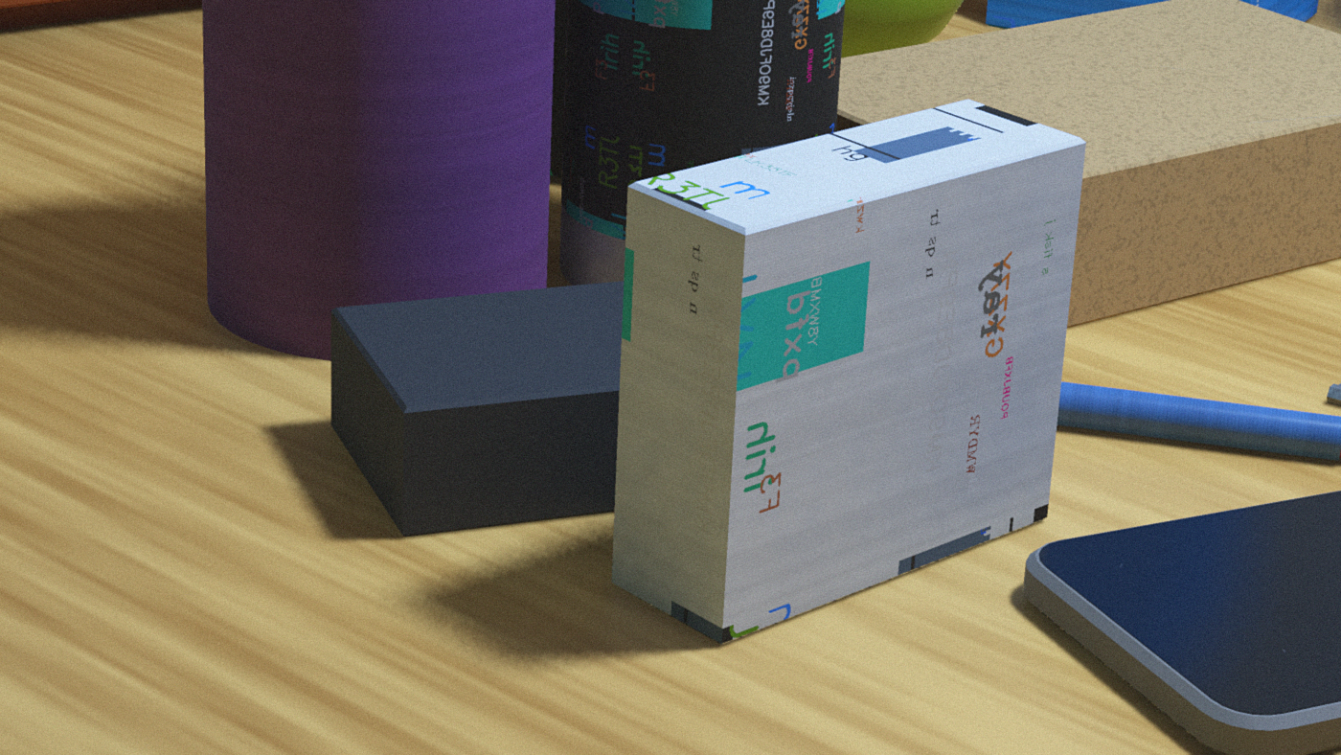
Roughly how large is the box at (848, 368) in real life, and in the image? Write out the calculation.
True size ≈ 8.0 cm
Endpoints: (839, 599), (858, 127)
Size in pixels = sqrt((858 - 839)^2 + (599 - 127)^2) = 472 px
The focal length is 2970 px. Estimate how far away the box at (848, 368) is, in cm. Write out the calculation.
Depth = focal length * true size / size in pixels = 2970 * 8.0 / 472 = 50.3 cm
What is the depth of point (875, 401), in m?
0.491
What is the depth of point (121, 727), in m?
0.452
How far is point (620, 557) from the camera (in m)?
0.500
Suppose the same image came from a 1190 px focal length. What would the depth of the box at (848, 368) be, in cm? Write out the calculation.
Depth = focal length * true size / size in pixels = 1190 * 8.0 / 472 = 20.2 cm
